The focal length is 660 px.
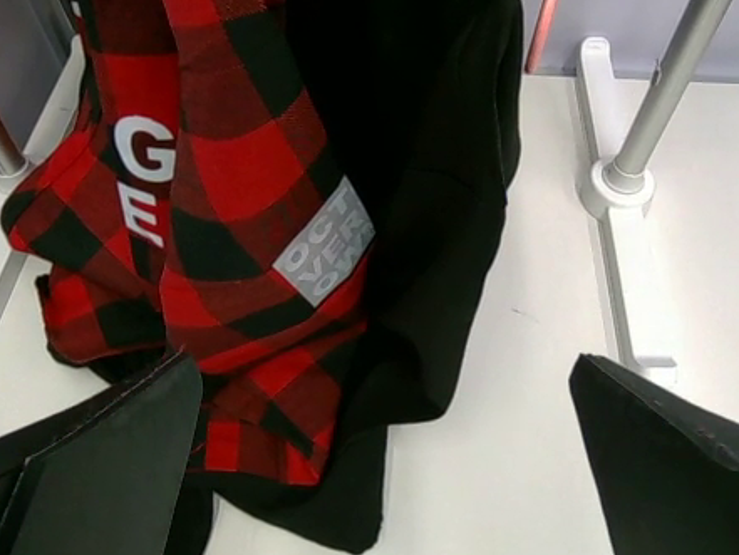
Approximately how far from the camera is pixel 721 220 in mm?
555

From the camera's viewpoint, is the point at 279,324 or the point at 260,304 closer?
the point at 260,304

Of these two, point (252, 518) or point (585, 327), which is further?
point (585, 327)

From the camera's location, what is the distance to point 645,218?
557 millimetres

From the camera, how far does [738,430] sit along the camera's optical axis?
96mm

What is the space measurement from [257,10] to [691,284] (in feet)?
1.496

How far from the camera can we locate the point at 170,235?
0.905ft

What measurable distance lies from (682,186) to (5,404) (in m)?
0.576

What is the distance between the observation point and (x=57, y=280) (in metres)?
0.441

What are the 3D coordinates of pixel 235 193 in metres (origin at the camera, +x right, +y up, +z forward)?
(-0.047, 0.029, 0.233)

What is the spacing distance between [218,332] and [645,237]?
1.200 feet

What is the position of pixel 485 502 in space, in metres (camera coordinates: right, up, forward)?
(0.077, -0.150, 0.430)

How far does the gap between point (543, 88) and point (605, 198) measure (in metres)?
0.165

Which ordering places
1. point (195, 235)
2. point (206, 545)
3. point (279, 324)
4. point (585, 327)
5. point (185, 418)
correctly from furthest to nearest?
point (585, 327), point (206, 545), point (279, 324), point (195, 235), point (185, 418)

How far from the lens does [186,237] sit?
0.864 ft

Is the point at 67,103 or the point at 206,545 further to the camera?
the point at 67,103

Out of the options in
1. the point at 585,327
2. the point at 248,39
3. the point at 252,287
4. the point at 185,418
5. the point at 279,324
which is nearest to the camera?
the point at 185,418

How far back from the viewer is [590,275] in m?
0.525

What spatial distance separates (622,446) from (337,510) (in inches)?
12.39

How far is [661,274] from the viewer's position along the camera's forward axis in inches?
20.69

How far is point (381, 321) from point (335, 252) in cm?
9.3

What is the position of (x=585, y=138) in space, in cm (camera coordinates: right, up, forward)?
(20.3, 13.0, 60.6)

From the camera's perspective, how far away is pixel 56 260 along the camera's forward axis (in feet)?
1.423
